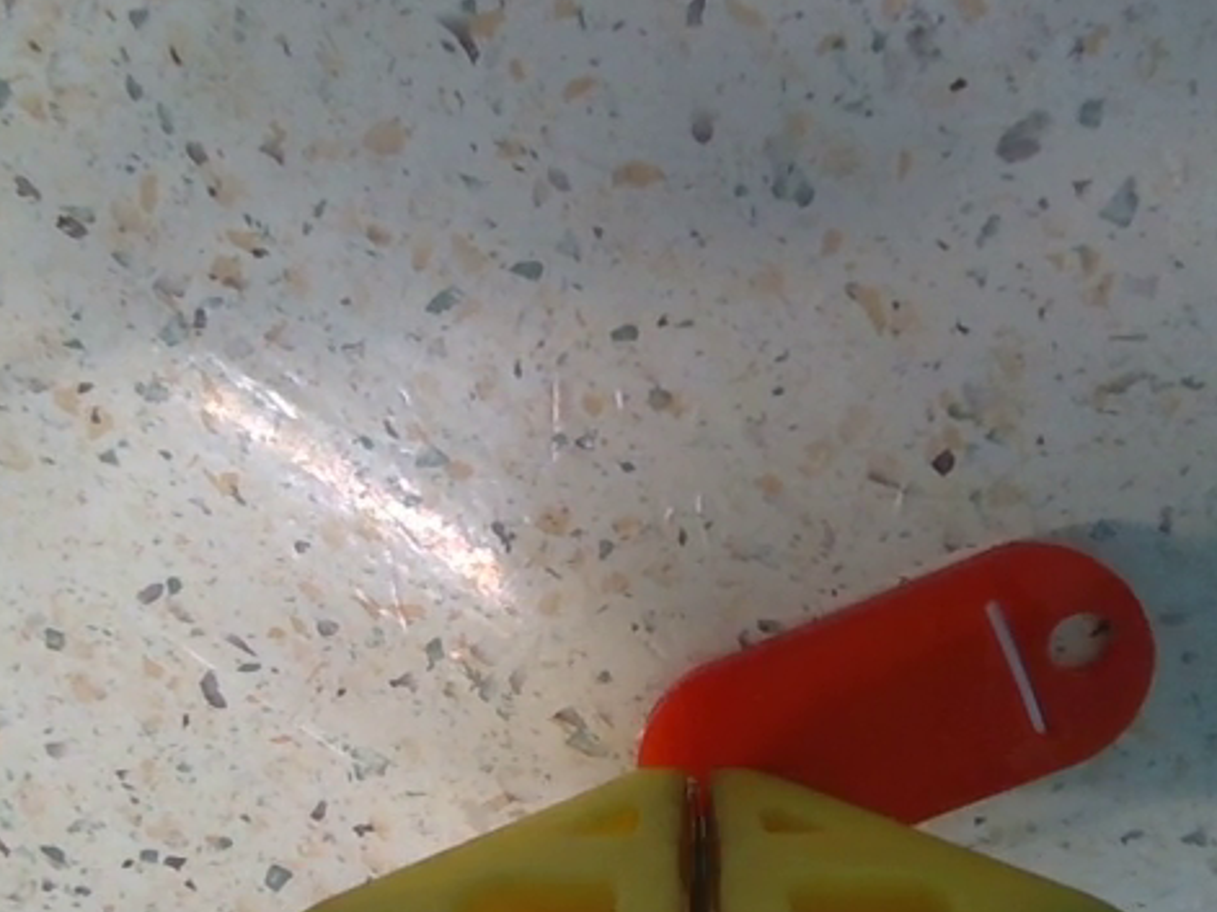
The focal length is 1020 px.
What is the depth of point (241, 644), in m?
0.10
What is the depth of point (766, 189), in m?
0.08
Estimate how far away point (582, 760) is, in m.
0.10
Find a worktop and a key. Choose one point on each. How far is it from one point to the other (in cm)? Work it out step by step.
Worktop: at (629, 202), depth ~ 8.5 cm
Key: at (926, 691), depth ~ 9.1 cm
Gap across the image ~ 5.0 cm
Depth gap = 9.1 - 8.5 = 0.6 cm
Straight-line distance = sqrt(gap across the image**2 + depth gap**2) = sqrt(5.0**2 + 0.6**2) = 5.0 cm
